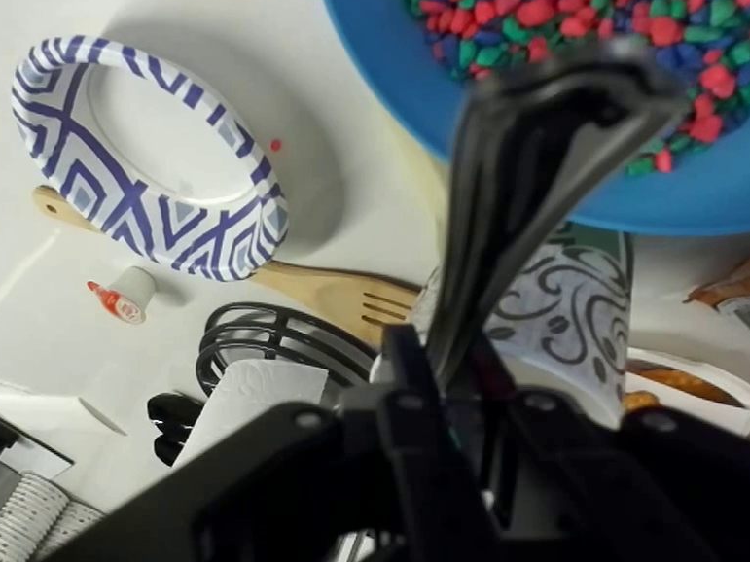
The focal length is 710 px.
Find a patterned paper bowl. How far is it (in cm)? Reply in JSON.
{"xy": [200, 233], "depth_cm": 40.8}
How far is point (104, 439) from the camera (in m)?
0.898
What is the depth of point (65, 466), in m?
1.081
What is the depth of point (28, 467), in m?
1.189
